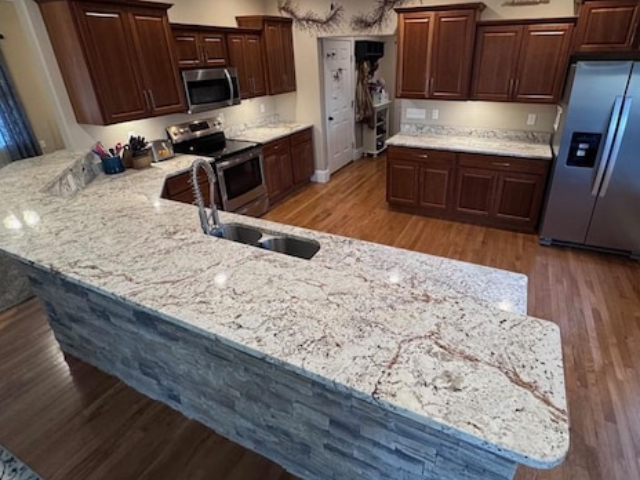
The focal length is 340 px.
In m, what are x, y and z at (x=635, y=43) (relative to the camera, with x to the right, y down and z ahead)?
(2.78, -1.73, 2.62)

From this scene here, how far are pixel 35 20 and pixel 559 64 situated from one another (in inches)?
175

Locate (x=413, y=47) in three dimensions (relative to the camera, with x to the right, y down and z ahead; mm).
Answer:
(1042, -2141, 3555)

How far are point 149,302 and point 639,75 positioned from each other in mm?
3719

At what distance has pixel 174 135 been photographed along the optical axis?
367 cm

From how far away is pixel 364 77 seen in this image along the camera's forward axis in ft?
18.8

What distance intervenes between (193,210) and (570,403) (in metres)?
2.43

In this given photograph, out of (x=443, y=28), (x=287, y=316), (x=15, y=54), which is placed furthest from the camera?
(x=15, y=54)

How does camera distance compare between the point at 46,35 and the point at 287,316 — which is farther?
the point at 46,35

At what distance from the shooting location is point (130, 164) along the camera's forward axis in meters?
3.12

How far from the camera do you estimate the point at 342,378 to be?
0.90 m

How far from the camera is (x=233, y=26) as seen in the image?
4170 mm

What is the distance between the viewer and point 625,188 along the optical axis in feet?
9.26

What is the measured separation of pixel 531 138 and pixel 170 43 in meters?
3.84

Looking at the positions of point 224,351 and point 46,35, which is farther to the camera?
point 46,35

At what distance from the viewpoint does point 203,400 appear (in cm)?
183

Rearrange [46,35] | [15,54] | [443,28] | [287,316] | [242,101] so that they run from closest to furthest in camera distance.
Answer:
[287,316] < [46,35] < [443,28] < [242,101] < [15,54]

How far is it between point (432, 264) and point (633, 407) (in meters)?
1.52

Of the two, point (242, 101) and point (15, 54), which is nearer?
point (242, 101)

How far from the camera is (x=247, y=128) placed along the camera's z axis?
4670mm

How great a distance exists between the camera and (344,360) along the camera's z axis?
0.95 m

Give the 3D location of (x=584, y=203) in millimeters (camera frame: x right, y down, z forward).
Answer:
(2548, -357, 3040)

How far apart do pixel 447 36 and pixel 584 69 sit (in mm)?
1360
